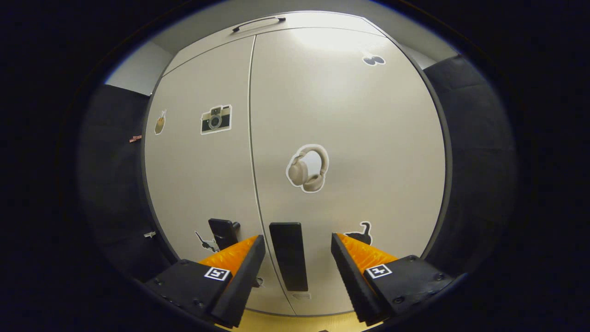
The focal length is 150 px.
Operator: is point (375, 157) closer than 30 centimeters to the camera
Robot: Yes
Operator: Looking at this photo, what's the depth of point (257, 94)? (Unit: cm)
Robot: 15.0
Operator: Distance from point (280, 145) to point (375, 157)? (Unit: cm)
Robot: 10.2
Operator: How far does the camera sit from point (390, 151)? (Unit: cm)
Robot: 13.5
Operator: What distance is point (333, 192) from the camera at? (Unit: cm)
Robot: 14.5
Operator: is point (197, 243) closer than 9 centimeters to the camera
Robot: No
